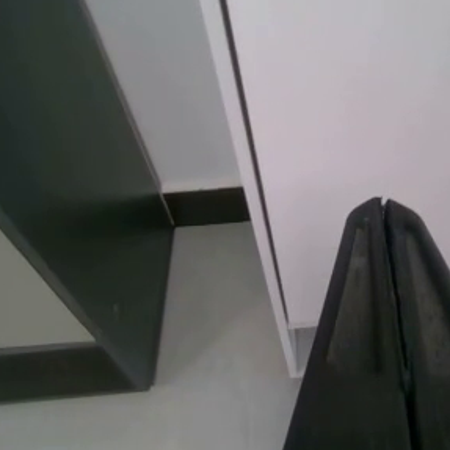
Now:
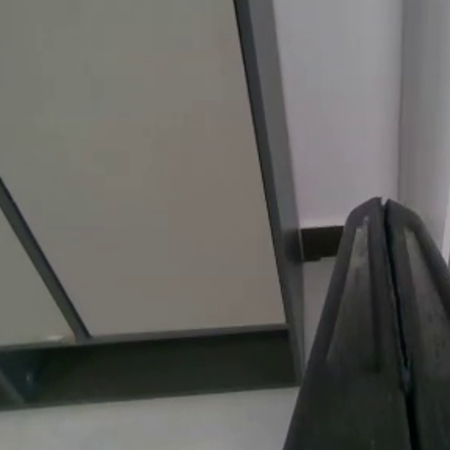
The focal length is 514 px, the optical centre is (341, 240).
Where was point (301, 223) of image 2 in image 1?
[163, 187]
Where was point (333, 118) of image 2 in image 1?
[172, 67]
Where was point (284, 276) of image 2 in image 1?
[69, 296]
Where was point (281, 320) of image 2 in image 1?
[90, 335]
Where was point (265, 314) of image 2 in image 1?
[66, 331]
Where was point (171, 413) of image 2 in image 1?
out of view
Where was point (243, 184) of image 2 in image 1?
out of view
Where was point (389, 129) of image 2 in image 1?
hidden
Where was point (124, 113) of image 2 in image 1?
out of view
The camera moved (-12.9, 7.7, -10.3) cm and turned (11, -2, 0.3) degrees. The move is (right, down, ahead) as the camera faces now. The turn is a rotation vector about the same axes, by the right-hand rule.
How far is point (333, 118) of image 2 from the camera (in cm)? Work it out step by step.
In image 1: (172, 67)
Lens distortion: small
With the camera's turn undone = (172, 67) rotated by (-11, 2, -0.3) degrees = (198, 173)
Disparity in x = 198 - 333 = -135 px
Pixels from centre = 198 - 341 = -143 px
Depth = (focal length × move right - pixels from centre × move ahead) / disparity = (514 × (-12.9) - (-143) × (-10.3)) / (-135) = (-6630.6 - 1472.9) / (-135) = -8103.5 / (-135) = 60.0 cm
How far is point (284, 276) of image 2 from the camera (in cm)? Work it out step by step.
In image 1: (69, 296)
Lens distortion: small
With the camera's turn undone = (69, 296) rotated by (-11, 2, -0.3) degrees = (82, 399)
Disparity in x = 82 - 284 = -202 px
Pixels from centre = 82 - 341 = -259 px
Depth = (focal length × move right - pixels from centre × move ahead) / disparity = (514 × (-12.9) - (-259) × (-10.3)) / (-202) = (-6630.6 - 2667.7) / (-202) = -9298.3 / (-202) = 46.0 cm
